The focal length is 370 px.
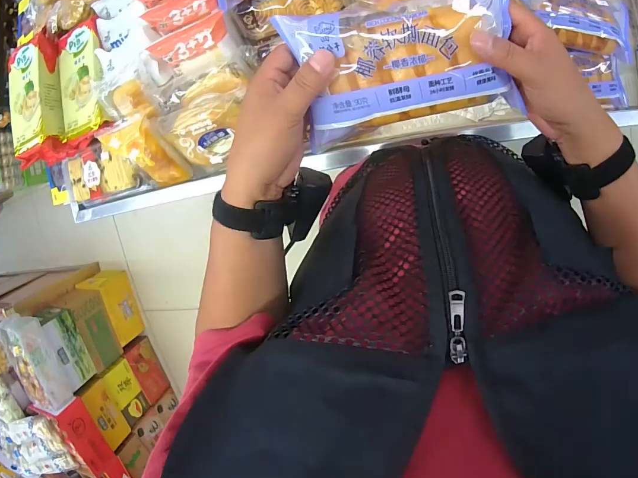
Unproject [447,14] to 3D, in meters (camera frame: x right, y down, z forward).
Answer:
(0.098, -0.173, 0.231)

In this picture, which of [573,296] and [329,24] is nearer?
[573,296]

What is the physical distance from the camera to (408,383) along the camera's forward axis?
17.7 centimetres

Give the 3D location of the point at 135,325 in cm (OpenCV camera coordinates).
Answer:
(-89.7, 43.7, 159.1)

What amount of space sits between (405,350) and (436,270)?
54 millimetres

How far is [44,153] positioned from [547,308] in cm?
72.2

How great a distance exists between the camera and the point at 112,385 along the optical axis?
1.38 metres

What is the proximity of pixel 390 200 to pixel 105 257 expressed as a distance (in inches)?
68.68

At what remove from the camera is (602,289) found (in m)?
0.18

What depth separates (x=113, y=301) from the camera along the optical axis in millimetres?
1501

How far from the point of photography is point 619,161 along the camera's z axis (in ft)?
0.72

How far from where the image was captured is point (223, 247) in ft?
1.04

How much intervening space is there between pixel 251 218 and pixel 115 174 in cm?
42.4

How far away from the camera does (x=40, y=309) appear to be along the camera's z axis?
1.23m

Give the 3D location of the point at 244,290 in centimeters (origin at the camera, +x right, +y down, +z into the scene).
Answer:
(-6.7, 4.7, 32.4)

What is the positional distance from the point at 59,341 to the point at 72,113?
1.08 meters

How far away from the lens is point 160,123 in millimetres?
508

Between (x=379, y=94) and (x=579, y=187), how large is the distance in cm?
19.1

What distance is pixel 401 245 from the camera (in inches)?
9.79
